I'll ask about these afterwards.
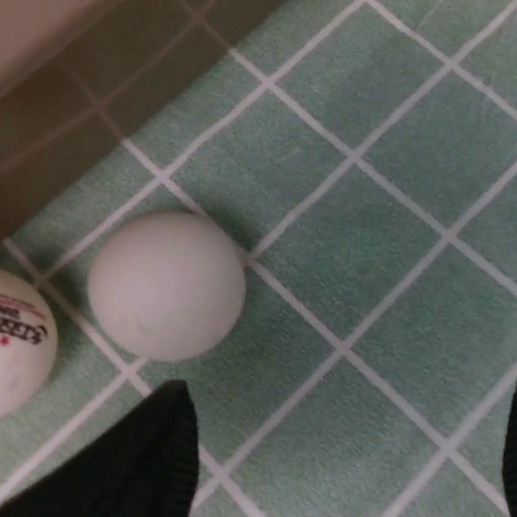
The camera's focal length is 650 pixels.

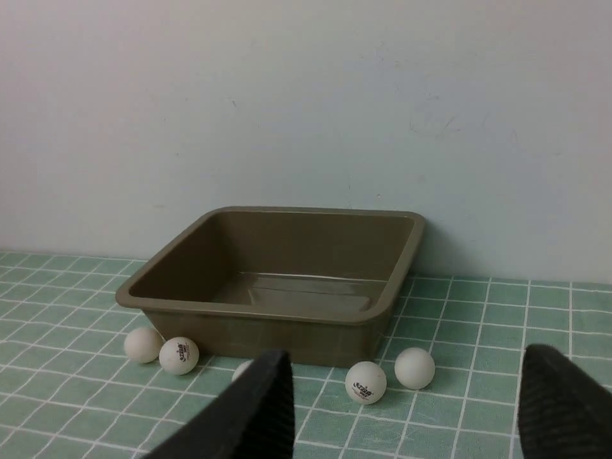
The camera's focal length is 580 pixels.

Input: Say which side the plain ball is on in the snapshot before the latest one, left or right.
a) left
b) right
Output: a)
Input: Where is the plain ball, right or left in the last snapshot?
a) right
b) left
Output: a)
